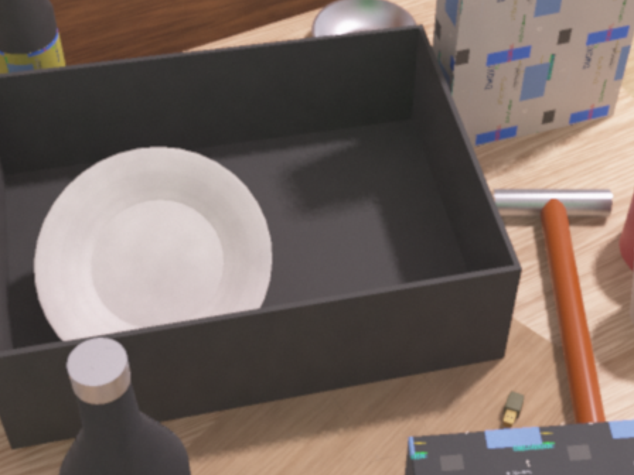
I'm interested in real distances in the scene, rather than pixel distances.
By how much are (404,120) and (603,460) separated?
61.4 cm

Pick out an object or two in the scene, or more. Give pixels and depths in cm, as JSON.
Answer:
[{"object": "bottle", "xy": [123, 467], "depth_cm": 67.3}, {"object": "plate", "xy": [150, 245], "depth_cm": 100.0}]

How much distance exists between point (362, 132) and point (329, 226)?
0.422 feet

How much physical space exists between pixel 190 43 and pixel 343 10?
0.553ft

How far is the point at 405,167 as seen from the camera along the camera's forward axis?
113.4 cm

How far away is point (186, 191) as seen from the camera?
1004mm

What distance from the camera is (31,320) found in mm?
1018

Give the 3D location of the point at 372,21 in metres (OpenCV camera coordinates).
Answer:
(0.060, -0.232, 1.269)

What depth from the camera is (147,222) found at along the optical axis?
3.295 feet

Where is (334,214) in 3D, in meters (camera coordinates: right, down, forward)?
(0.016, -0.022, 1.095)

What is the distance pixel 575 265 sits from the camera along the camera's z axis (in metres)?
1.031

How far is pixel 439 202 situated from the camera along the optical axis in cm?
110.4

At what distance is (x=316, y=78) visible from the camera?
3.647 feet

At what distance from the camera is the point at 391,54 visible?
1.107 metres
